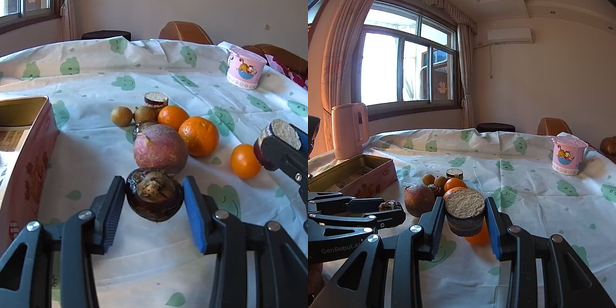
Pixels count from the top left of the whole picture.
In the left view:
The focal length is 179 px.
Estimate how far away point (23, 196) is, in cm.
10.3
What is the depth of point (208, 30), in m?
2.119
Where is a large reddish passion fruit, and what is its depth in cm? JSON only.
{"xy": [160, 149], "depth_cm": 13.9}
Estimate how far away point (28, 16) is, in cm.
114.6
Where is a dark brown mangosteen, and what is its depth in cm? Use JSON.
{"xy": [155, 193], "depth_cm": 10.4}
